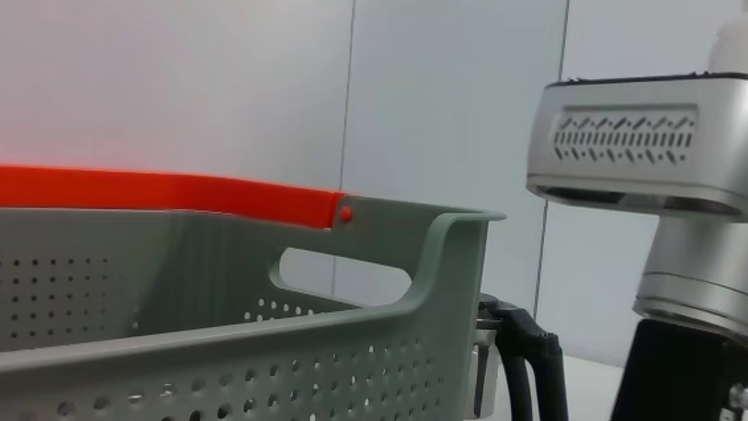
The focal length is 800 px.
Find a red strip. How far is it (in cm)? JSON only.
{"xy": [23, 187], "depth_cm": 44.9}
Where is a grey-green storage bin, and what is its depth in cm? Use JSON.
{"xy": [187, 399], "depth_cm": 24.5}
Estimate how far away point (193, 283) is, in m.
0.517
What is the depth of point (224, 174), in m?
0.571
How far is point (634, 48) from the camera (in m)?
0.910
